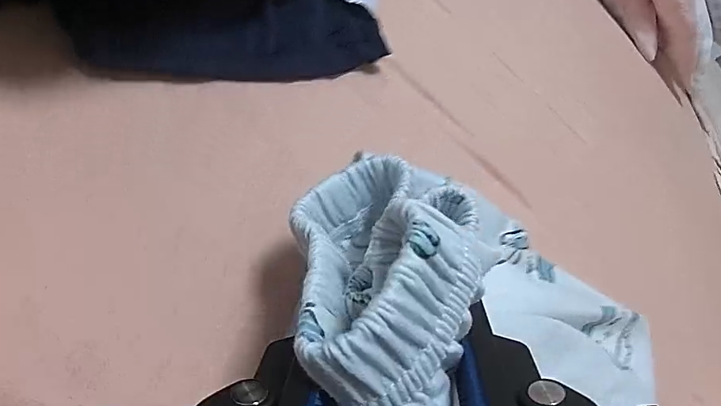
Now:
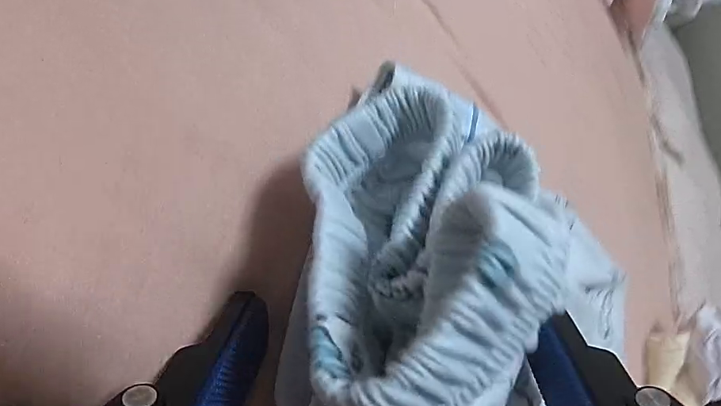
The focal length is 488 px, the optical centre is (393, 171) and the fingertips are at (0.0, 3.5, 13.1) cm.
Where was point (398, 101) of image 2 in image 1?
[365, 169]
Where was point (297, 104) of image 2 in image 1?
[285, 197]
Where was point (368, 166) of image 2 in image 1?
[349, 225]
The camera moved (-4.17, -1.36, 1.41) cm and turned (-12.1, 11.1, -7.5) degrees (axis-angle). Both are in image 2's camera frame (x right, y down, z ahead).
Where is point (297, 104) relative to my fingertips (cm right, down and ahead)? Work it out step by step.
In image 1: (285, 197)
Lens distortion: small
With the camera's turn undone = (285, 197) rotated by (12.1, -11.1, 7.5) degrees = (182, 69)
Parallax in x = 182 - 297 = -115 px
Pixels from centre = 182 - 393 = -211 px
Depth = (focal length * move right - pixels from centre * move ahead) / parallax = (488 * (-4.17) - (-211) * 1.41) / (-115) = (-2034.96 - (-297.51)) / (-115) = -1737.45 / (-115) = 15.1 cm
Right of the camera = (x - centre x) * depth / focal length = (297 - 393) * 15.1 / 488 = -3.0 cm
Down from the camera = (y - centre y) * depth / focal length = (104 - 171) * 15.1 / 488 = -2.1 cm
Offset = (right, down, depth) - fingertips = (-3.0, -2.1, 15.1) - (0.0, 3.5, 13.1) = (-3.0, -5.6, 2.0) cm
Is that point where the fingertips would close? no
